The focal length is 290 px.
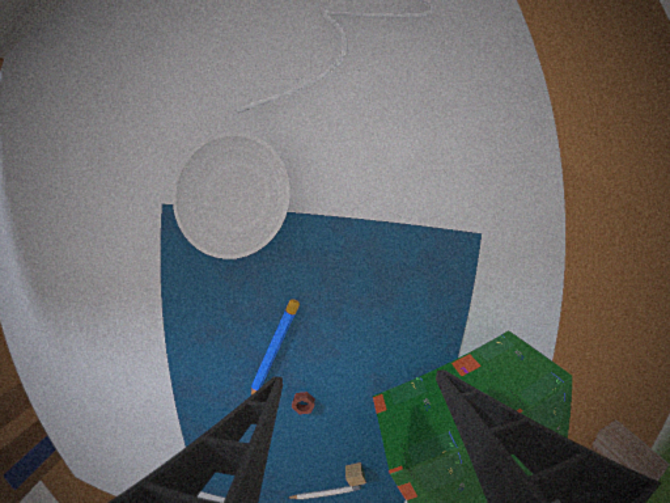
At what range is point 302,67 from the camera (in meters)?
0.21

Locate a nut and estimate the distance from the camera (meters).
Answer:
[302, 406], 0.244 meters

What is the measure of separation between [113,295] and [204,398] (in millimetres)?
145

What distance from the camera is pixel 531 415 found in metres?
0.14

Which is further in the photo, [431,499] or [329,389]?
[329,389]

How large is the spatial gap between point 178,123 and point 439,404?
32.8cm

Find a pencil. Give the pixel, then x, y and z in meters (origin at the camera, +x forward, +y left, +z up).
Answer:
(275,343), at (0.229, 0.050, -0.078)

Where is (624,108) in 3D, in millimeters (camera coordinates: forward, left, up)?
(979, -1878, 928)

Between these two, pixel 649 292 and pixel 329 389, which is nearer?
pixel 329 389

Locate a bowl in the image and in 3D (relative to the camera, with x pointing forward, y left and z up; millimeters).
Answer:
(230,195), at (217, 84, 45)

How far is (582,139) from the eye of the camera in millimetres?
1016

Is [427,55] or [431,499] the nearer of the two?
[431,499]

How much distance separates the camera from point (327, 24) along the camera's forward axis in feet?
0.67

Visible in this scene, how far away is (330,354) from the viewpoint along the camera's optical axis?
24.0 centimetres

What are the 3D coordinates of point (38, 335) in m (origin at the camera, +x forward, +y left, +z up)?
(0.241, 0.434, -0.123)

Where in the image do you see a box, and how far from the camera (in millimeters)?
(432, 431), 171 millimeters

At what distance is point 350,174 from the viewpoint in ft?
0.73

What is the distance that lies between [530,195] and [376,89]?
0.571 feet

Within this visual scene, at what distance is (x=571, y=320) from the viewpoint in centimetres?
114.0

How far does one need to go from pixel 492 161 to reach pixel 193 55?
29.8 cm

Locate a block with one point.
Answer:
(355, 474)

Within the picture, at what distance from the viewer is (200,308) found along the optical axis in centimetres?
23.3
